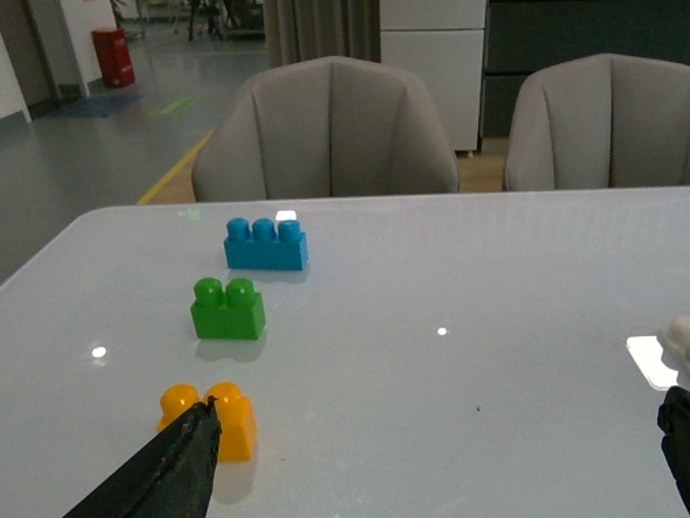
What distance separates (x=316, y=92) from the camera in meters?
1.029

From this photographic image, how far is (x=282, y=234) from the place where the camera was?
0.663m

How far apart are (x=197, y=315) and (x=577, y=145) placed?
2.447 feet

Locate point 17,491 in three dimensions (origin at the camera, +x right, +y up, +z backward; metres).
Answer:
(-0.246, -0.174, -0.414)

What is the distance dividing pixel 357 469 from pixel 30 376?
341 mm

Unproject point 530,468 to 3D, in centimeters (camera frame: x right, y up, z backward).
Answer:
(13.8, -15.5, -39.1)

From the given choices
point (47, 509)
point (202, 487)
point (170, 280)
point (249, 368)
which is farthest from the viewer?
point (170, 280)

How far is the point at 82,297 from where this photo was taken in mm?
660

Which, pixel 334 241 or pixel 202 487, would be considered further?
pixel 334 241

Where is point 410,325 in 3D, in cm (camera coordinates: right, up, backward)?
(6.8, -7.0, -56.2)

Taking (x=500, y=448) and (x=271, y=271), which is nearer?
(x=500, y=448)

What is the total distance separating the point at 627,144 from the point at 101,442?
941mm

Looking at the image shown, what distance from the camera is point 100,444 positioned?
1.463 feet

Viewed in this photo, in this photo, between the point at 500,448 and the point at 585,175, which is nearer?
the point at 500,448

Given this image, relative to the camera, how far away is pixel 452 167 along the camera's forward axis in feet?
3.106

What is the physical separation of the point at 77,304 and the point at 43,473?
25.7 centimetres

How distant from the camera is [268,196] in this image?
3.498 feet

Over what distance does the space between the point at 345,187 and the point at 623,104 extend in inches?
20.79

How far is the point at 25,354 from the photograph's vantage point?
566 millimetres

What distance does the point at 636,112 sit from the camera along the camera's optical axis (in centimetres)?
95.5

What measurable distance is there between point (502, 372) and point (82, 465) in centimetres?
35.6

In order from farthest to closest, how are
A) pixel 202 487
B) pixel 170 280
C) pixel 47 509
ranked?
pixel 170 280 > pixel 47 509 > pixel 202 487

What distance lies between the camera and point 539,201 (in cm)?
83.6
